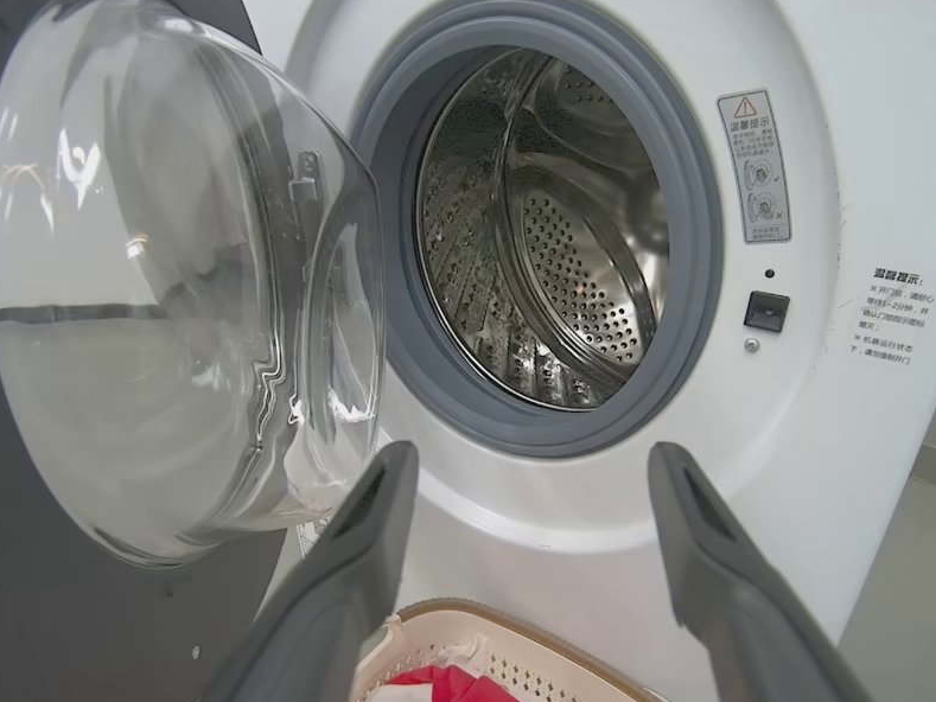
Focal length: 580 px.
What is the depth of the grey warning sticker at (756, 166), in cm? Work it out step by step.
Physical size ~ 8.3 cm
Endpoints: (742, 93), (771, 242)
Size in pixels = sqrt((771 - 742)**2 + (242 - 93)**2) = 152 px
Depth = focal length * physical size / size in pixels = 580 * 8.3 / 152 = 31.7 cm
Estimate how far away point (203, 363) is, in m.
0.27
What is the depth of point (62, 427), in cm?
21.2
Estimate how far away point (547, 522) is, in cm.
52.1
